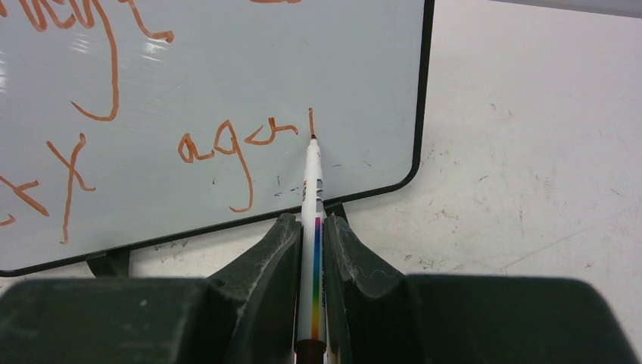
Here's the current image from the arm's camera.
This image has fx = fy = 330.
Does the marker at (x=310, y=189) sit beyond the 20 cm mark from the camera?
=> no
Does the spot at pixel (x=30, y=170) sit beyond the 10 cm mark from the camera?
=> yes
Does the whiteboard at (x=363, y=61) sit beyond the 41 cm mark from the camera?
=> no
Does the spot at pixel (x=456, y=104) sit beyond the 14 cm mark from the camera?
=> yes
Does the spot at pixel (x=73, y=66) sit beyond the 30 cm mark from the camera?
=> no
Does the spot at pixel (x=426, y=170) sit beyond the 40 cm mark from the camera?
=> no
